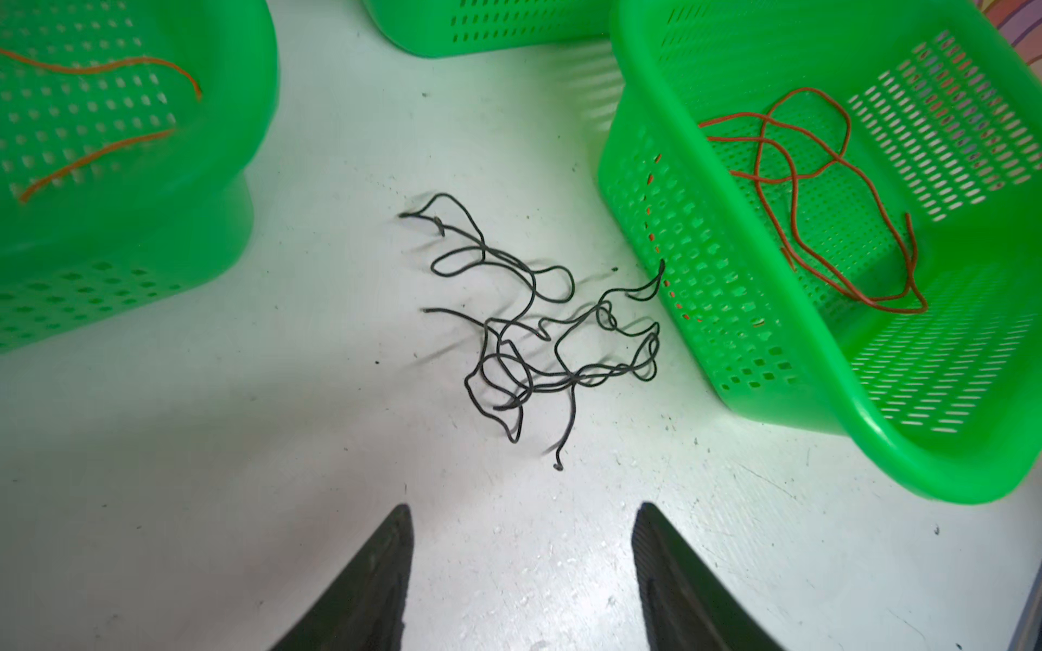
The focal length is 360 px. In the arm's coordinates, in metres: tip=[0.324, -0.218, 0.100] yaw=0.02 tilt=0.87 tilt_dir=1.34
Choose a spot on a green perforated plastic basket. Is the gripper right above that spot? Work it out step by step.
Green perforated plastic basket: at (436, 28)
Spot straight below the gripper: (468, 504)
Offset right in the picture ~ -0.038 m
Offset up in the picture ~ 0.246 m
Picture right, in the arm's axes = (cos(yaw), sin(yaw)) = (cos(0.02), sin(0.02)) = (1.000, 0.020)
Picture up, in the arm's axes = (-sin(yaw), cos(yaw)) = (-0.020, 1.000)
Move = offset right * picture right + offset up * picture up = -0.038 * (1.000, 0.020) + 0.246 * (-0.020, 1.000) = (-0.043, 0.245) m
Target = tip + move = (0.324, -0.218) + (-0.043, 0.245) = (0.281, 0.027) m
Distance to move = sqrt((-0.043)**2 + 0.245**2) = 0.249 m
Lined up (within 0.02 m)? 0.249 >= 0.02, so no
